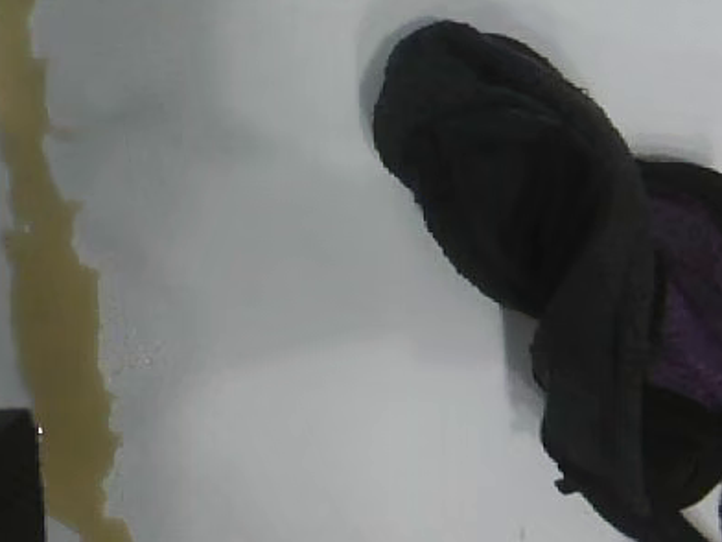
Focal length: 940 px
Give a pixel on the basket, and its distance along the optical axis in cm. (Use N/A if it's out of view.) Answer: N/A
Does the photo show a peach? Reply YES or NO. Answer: NO
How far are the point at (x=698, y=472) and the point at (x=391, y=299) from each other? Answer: 8.3 cm
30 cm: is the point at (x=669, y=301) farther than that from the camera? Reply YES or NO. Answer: NO
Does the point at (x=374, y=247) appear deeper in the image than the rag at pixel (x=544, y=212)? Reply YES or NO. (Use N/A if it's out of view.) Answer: YES
